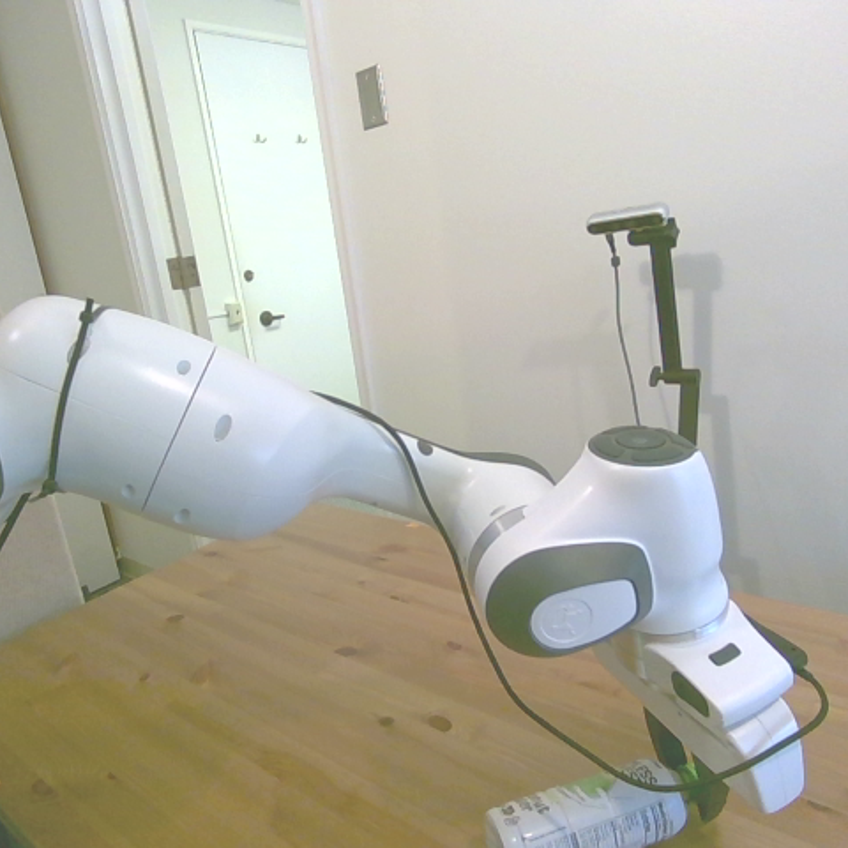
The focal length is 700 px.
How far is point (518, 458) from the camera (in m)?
0.564
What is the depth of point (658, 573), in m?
0.454
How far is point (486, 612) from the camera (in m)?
0.452
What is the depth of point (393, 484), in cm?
52.1
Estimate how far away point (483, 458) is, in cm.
55.7
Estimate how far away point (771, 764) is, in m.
0.448
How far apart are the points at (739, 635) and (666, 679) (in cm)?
5.7
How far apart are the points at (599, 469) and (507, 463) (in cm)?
11.1
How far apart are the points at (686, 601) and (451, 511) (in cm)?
17.5
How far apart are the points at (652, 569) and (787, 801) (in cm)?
17.9
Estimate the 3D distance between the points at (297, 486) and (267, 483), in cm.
2.5
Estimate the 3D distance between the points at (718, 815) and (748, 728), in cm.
15.7
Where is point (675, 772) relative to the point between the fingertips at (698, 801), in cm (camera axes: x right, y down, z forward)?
-1.5, -1.8, 1.1
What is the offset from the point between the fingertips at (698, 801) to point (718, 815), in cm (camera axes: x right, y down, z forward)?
0.1, -0.8, -3.5
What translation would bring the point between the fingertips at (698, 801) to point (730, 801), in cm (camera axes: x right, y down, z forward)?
0.9, -2.0, -3.7
